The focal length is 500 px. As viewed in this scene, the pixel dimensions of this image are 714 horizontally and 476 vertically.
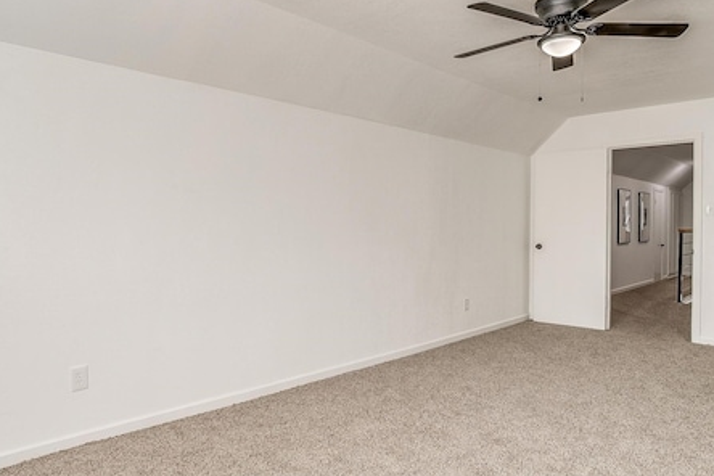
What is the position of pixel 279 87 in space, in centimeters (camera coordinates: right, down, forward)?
(-53, -103, 336)

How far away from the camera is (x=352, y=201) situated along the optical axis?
4027 millimetres

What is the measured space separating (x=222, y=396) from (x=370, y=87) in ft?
7.97

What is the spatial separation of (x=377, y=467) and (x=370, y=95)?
262cm

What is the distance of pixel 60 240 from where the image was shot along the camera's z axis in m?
2.58

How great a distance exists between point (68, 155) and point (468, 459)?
2573mm

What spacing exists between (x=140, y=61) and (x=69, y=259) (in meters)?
1.15

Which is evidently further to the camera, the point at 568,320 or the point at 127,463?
the point at 568,320

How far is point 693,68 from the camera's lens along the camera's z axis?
3.86 meters

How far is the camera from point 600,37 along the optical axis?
3218 mm

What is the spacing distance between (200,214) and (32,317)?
3.38 ft

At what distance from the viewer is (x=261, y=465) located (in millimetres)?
2475

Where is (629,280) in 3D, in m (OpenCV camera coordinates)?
(4.75, 0.73, 8.68)

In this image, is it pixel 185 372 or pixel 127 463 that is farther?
pixel 185 372

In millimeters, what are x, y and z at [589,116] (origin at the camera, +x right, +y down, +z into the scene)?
(2631, -1377, 5571)

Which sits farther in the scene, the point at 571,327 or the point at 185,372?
the point at 571,327

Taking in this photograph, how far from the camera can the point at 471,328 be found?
5.28 meters

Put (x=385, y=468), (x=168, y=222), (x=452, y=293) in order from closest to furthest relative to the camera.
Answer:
1. (x=385, y=468)
2. (x=168, y=222)
3. (x=452, y=293)

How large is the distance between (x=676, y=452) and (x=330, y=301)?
234 cm

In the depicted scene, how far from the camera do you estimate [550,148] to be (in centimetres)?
589

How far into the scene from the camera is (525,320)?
6003mm

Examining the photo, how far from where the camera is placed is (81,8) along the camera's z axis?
235 centimetres

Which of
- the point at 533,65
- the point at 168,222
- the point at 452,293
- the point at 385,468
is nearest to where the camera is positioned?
the point at 385,468
